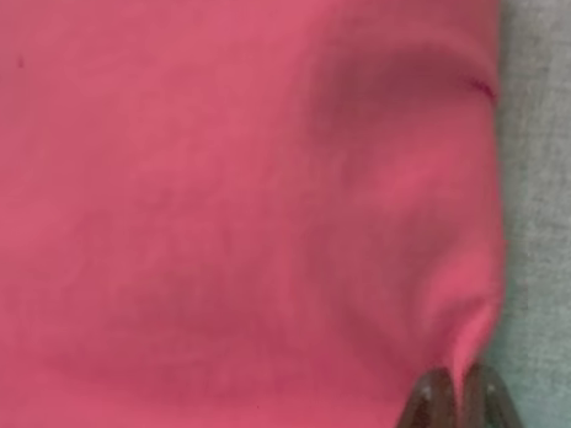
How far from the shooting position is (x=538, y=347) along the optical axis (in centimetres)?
9.1

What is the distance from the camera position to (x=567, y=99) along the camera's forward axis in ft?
0.360

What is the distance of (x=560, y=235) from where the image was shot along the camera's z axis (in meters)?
0.098

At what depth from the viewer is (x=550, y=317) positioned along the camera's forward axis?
9.2cm

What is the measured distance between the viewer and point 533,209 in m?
0.102
